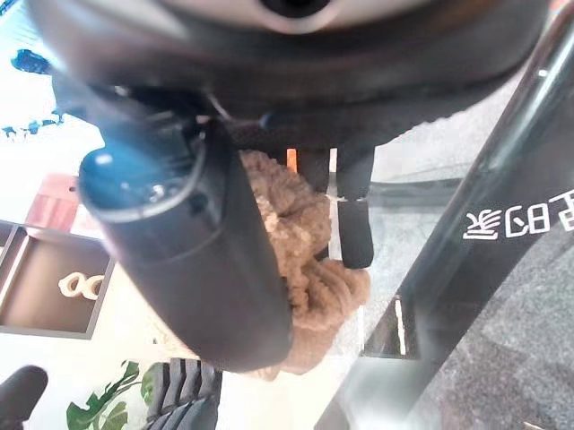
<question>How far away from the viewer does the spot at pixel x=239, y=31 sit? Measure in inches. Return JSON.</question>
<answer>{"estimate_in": 1.5}</answer>
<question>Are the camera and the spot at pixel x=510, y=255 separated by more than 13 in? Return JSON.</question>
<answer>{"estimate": false}</answer>
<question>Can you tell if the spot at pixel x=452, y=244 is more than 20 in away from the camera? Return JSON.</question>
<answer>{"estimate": false}</answer>
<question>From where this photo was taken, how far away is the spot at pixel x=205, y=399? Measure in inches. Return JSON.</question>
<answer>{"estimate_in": 8.5}</answer>
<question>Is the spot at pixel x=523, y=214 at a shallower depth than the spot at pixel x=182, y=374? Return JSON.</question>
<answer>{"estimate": true}</answer>
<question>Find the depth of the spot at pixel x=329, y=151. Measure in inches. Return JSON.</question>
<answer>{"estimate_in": 4.4}</answer>
